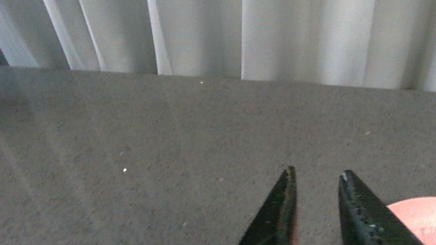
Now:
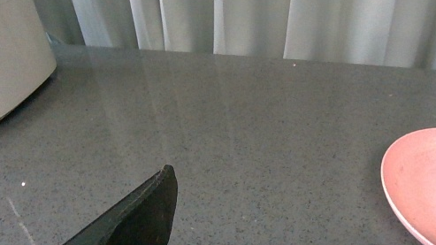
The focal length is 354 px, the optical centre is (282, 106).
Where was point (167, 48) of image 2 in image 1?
[103, 68]
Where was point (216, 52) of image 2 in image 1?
[160, 72]
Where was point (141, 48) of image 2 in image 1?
[72, 68]
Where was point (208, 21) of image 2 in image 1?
[148, 35]
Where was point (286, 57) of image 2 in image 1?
[244, 77]
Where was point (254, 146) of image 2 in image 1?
[175, 222]
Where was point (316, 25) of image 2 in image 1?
[277, 39]
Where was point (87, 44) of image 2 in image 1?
[11, 64]
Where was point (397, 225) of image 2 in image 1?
out of view
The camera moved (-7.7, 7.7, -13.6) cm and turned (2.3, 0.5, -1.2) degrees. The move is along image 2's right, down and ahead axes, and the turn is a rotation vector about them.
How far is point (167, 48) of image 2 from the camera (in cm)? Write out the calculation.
Same point in image 1: (103, 68)
Lens distortion: small
Without the rotation = (103, 68) rotated by (-2.3, -0.5, 1.2) degrees = (100, 78)
Shift in x = 100 - 167 = -67 px
Pixels from centre = 100 - 282 = -182 px
Depth = (focal length * move right - pixels from centre * move ahead) / shift = (354 * (-7.7) - (-182) * (-13.6)) / (-67) = (-2725.8 - 2475.2) / (-67) = -5201 / (-67) = 77.6 cm
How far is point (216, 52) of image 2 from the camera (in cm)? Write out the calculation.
Same point in image 1: (160, 72)
Lens distortion: small
Without the rotation = (160, 72) rotated by (-2.3, -0.5, 1.2) degrees = (158, 84)
Shift in x = 158 - 216 = -58 px
Pixels from centre = 158 - 282 = -124 px
Depth = (focal length * move right - pixels from centre * move ahead) / shift = (354 * (-7.7) - (-124) * (-13.6)) / (-58) = (-2725.8 - 1686.4) / (-58) = -4412.2 / (-58) = 76.1 cm
